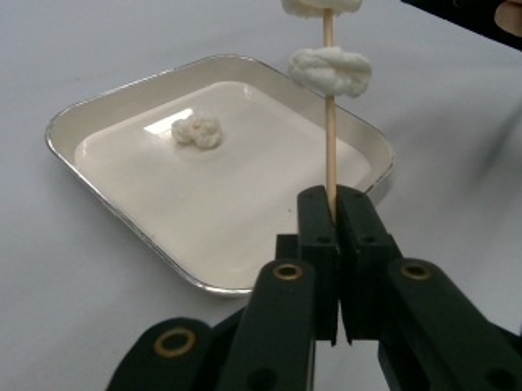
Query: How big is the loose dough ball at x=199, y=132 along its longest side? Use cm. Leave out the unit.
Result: 2.8
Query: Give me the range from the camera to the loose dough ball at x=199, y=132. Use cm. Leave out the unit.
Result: 20.4
